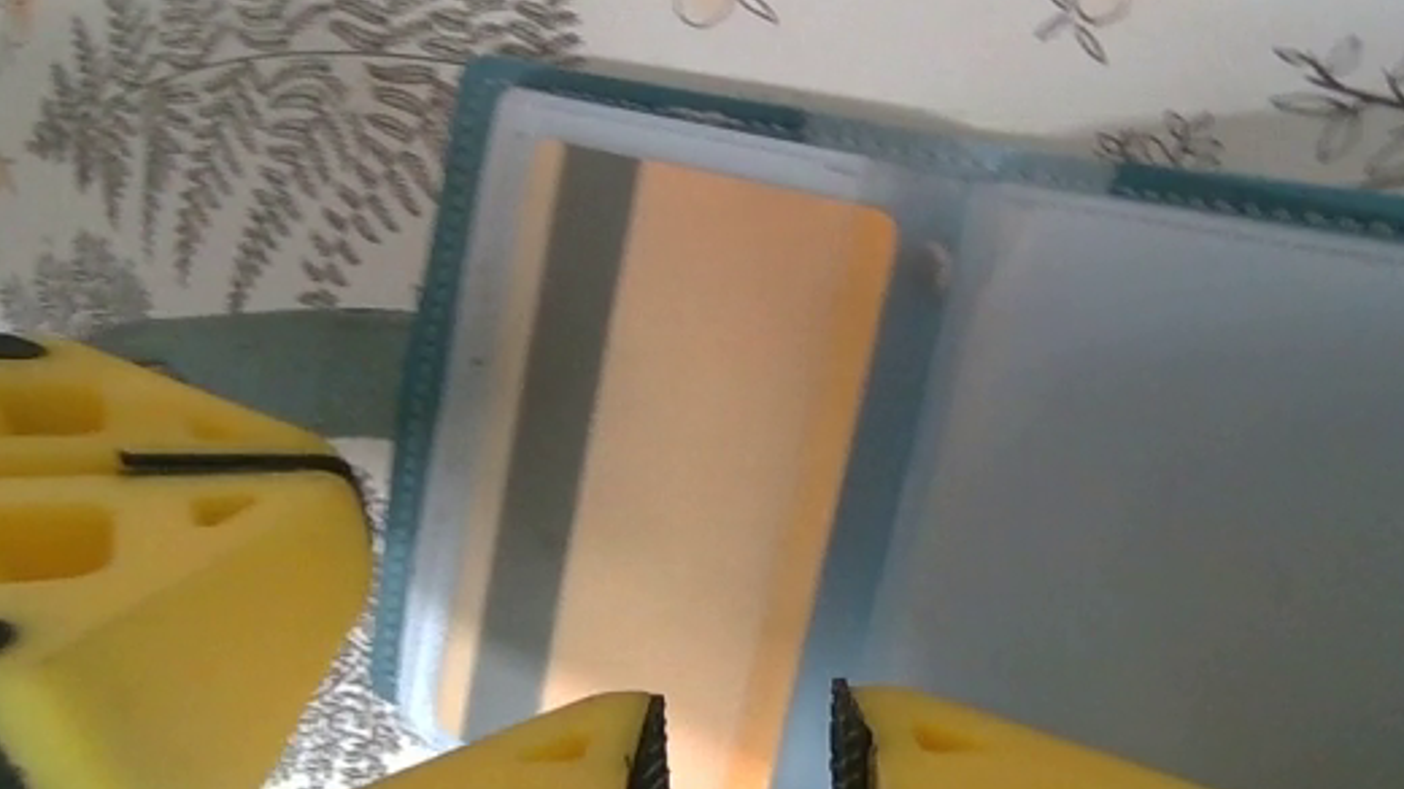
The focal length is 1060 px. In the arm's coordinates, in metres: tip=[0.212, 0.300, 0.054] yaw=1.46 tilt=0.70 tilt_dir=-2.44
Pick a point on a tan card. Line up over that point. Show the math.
Tan card: at (730, 444)
Spot straight below the gripper: (885, 654)
Gap right in the picture ~ -0.018 m
Gap up in the picture ~ 0.023 m
Picture right, in the arm's axes = (cos(yaw), sin(yaw)) = (cos(1.46), sin(1.46)) = (0.111, 0.994)
Picture up, in the arm's axes = (-sin(yaw), cos(yaw)) = (-0.994, 0.111)
Move = gap right * picture right + gap up * picture up = -0.018 * (0.111, 0.994) + 0.023 * (-0.994, 0.111) = (-0.025, -0.015) m
Goal = tip + move = (0.212, 0.300) + (-0.025, -0.015) = (0.187, 0.285) m
Length of the move = sqrt((-0.025)**2 + (-0.015)**2) = 0.029 m
Already lined up (within 0.02 m)? 0.029 >= 0.02, so no
